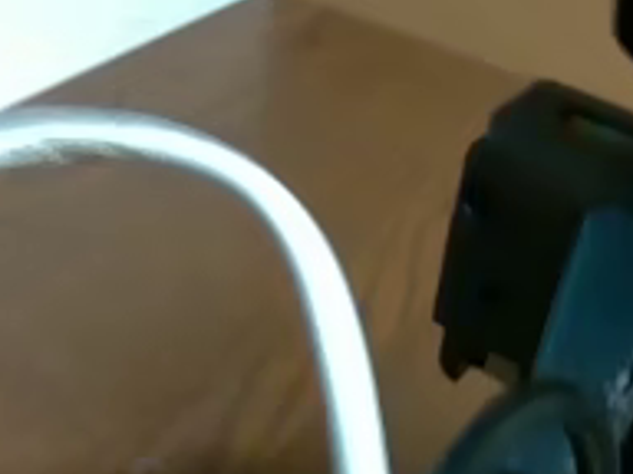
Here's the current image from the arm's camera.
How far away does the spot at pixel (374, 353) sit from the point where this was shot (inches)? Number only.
23.8
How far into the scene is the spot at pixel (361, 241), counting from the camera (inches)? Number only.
27.3
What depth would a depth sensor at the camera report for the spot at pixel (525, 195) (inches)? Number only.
6.8
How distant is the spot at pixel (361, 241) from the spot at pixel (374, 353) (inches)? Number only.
4.3
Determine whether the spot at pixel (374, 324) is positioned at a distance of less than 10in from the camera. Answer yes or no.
no
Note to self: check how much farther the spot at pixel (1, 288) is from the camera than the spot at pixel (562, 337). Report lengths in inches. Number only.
18.5
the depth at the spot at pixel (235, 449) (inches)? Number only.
20.9
